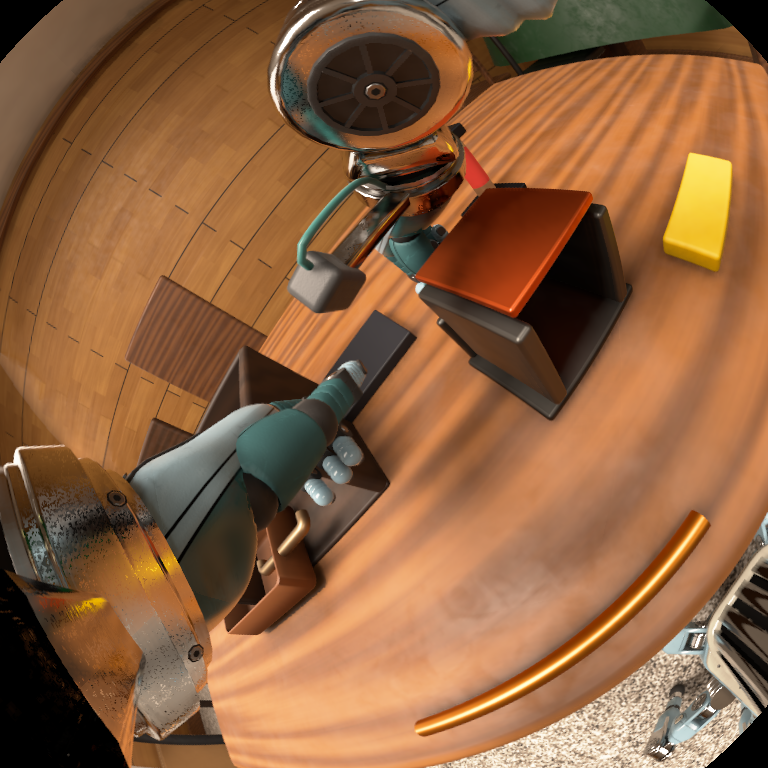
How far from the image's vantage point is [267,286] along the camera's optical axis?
82.20 inches

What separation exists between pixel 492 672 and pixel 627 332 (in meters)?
0.240

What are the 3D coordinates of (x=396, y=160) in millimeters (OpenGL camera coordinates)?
(5, 92, -100)

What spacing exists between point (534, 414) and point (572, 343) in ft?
0.185

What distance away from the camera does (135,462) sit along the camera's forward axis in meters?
2.145

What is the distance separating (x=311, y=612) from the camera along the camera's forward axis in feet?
0.787

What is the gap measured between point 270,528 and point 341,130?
0.313m

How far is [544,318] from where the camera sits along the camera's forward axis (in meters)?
0.202

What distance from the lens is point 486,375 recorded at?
22.3 cm

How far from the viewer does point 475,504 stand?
19.0 cm

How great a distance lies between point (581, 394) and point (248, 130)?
244.7 cm

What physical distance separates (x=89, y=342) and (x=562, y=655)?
285.8cm

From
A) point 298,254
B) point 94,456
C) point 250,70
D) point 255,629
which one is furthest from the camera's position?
point 94,456

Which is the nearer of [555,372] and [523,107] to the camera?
[555,372]

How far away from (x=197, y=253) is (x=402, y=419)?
2.207m

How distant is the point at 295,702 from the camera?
0.611 ft

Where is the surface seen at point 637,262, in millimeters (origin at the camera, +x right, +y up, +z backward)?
(197, 94, -162)

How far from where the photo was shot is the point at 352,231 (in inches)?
4.48

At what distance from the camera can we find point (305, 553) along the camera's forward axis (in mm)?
264

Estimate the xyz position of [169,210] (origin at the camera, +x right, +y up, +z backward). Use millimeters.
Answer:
(-1494, 1209, -1482)

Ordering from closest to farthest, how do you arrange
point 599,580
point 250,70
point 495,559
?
point 599,580, point 495,559, point 250,70

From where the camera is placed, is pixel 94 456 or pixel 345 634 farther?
pixel 94 456

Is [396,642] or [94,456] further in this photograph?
[94,456]
